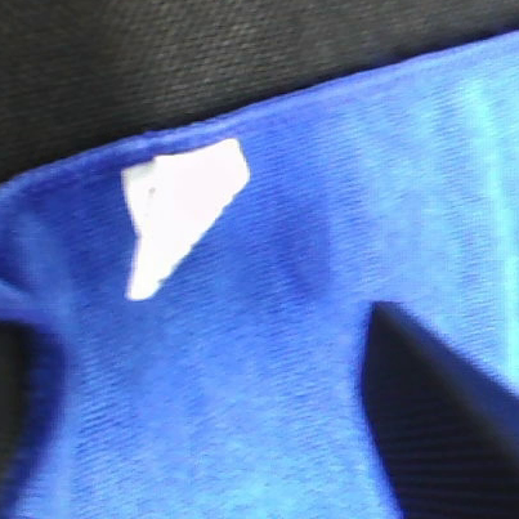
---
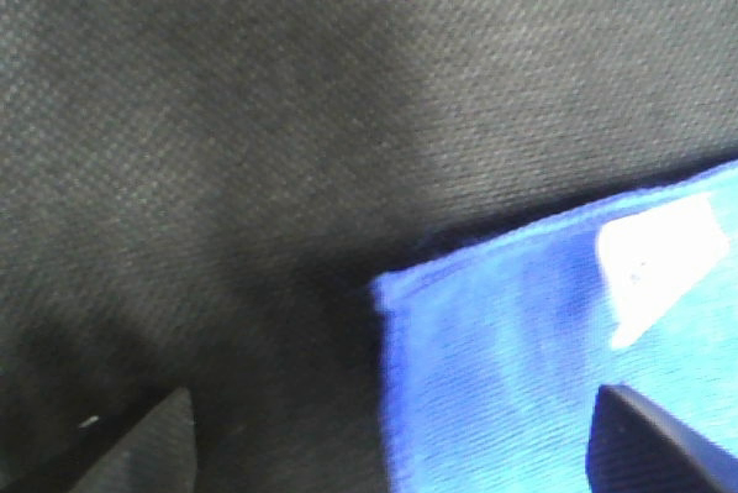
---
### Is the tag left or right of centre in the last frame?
Right.

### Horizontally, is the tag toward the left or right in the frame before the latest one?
Left.

